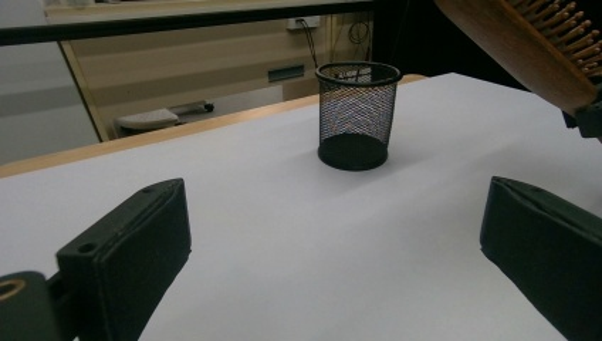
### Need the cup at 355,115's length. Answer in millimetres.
126 millimetres.

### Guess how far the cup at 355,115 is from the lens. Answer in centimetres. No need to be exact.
31 centimetres.

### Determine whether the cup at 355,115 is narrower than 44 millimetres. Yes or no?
No.

